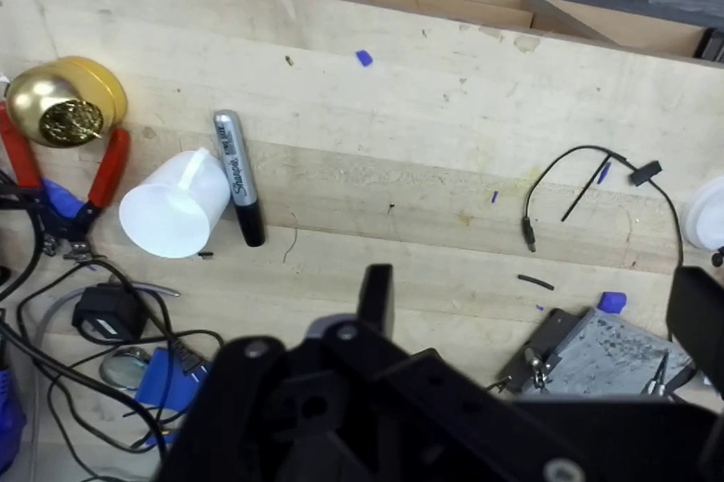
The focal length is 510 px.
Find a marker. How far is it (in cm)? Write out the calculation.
Position in the image: (230, 140)
Endpoints: (223, 110), (256, 246)
Size in pixels = sqrt((256 - 223)^2 + (246 - 110)^2) = 140 px
True size: about 13.9 cm
Distance = focal length * true size / size in pixels = 510 * 13.9 / 140 = 50.6 cm
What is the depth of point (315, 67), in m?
0.454
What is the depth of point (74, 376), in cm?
48.7
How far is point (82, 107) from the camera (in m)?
0.414
